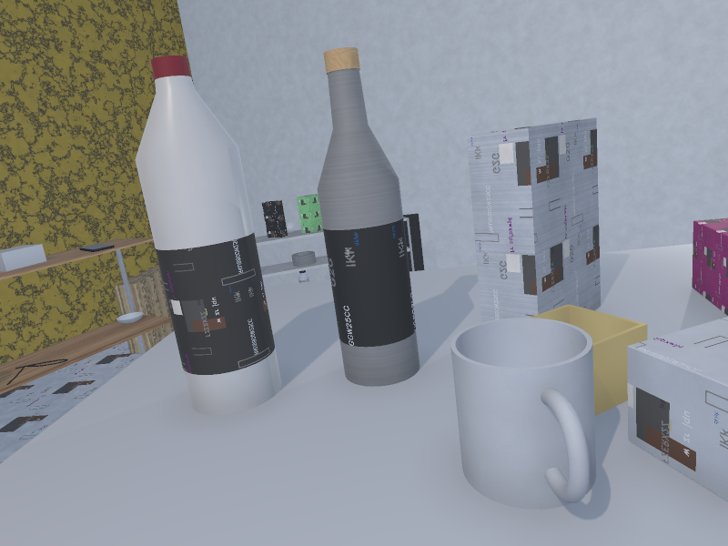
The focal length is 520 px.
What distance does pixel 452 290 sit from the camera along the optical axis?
75.2 cm

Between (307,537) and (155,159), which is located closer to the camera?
(307,537)

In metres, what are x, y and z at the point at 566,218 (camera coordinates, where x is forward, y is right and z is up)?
(0.528, 0.207, 0.055)

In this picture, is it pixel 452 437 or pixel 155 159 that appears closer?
pixel 452 437

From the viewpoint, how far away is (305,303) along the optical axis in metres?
0.79

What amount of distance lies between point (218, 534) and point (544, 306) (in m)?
0.35

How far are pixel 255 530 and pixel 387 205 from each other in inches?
10.66

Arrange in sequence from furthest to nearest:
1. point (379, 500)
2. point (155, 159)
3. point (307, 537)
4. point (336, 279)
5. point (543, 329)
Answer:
point (336, 279)
point (155, 159)
point (543, 329)
point (379, 500)
point (307, 537)

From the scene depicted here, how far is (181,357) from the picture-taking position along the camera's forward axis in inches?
18.70

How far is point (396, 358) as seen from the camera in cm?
48.0

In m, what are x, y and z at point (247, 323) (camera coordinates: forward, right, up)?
(0.463, -0.104, -0.045)

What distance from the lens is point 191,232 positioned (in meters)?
0.43

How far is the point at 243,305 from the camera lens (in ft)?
1.50

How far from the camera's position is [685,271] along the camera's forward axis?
0.70m

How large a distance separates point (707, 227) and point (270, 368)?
0.50 metres

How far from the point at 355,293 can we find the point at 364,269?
0.079 feet

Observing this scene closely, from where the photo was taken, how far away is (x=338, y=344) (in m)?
0.60

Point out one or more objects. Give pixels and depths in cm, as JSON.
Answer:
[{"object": "bottle", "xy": [365, 238], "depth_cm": 45.1}, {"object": "mug", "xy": [520, 411], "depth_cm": 28.9}, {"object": "box", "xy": [536, 217], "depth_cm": 48.2}]
